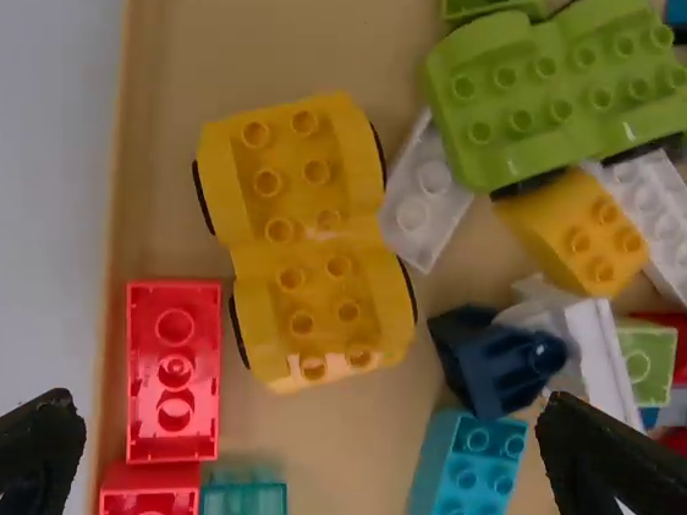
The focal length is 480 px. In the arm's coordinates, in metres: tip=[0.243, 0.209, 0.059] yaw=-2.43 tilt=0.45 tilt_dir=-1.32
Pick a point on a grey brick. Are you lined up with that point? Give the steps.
Grey brick: at (424, 197)
Going straight down, the gripper lands at: (268, 339)
Error right in the image: about 0.061 m
Error up in the image: about 0.046 m
Image right, in the arm's axes = (cos(yaw), sin(yaw)) = (cos(-2.43), sin(-2.43)) = (-0.757, -0.653)
Image up, in the arm's axes = (-sin(yaw), cos(yaw)) = (0.653, -0.757)
Move = error right * image right + error up * image up = 0.061 * (-0.757, -0.653) + 0.046 * (0.653, -0.757) = (-0.016, -0.075) m
New position = tip + move = (0.243, 0.209) + (-0.016, -0.075) = (0.227, 0.134) m
Distance to move = sqrt((-0.016)^2 + (-0.075)^2) = 0.077 m
Lined up (within 0.02 m)? 0.077 >= 0.02, so no
